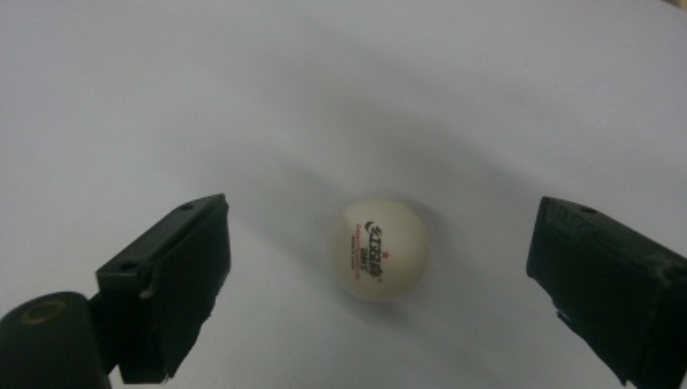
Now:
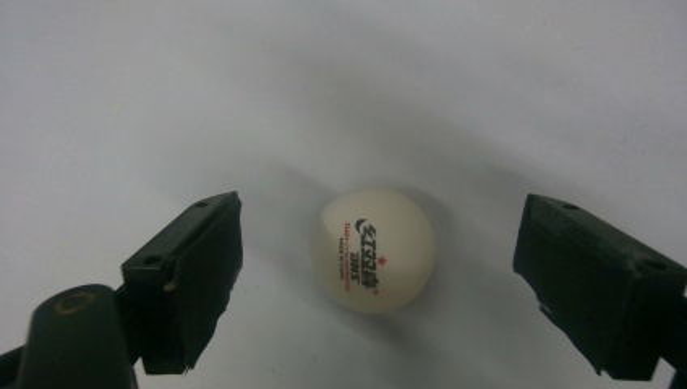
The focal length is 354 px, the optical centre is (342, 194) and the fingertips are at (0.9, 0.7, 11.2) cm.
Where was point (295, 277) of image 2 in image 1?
[310, 272]
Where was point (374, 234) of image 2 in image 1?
[379, 234]
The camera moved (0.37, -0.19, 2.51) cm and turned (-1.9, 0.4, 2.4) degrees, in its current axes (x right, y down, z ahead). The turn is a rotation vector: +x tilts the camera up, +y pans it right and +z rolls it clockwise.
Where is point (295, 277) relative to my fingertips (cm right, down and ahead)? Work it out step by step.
In image 1: (310, 272)
Lens distortion: small
Without the rotation = (310, 272) rotated by (1.9, -0.4, -2.4) degrees = (311, 261)
Parallax in x = 311 - 295 = 16 px
Pixels from centre = 311 - 342 = -31 px
Depth = (focal length * move right - pixels from centre * move ahead) / parallax = (354 * 0.37 - (-31) * 2.51) / 16 = (130.98 - (-77.81)) / 16 = 208.79 / 16 = 13.0 cm
Right of the camera = (x - centre x) * depth / focal length = (295 - 342) * 13.0 / 354 = -1.7 cm
Down from the camera = (y - centre y) * depth / focal length = (277 - 194) * 13.0 / 354 = 3.0 cm
Offset = (right, down, depth) - fingertips = (-1.7, 3.0, 13.0) - (0.9, 0.7, 11.2) = (-2.6, 2.3, 1.8) cm
Between the fingers? no
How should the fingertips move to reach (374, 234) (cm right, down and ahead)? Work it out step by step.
In image 1: (379, 234)
Lens distortion: small, but the point shifts too little to triangulate reliably
Depth by eye ≈ 9.6 cm
Right of the camera = (x - centre x) * depth / focal length = (374 - 342) * 9.6 / 354 = 0.9 cm
Down from the camera = (y - centre y) * depth / focal length = (234 - 194) * 9.6 / 354 = 1.1 cm
Offset = (right, down, depth) - fingertips = (0.9, 1.1, 9.6) - (0.9, 0.7, 11.2) = (0.0, 0.4, -1.6) cm
Between the fingers? yes
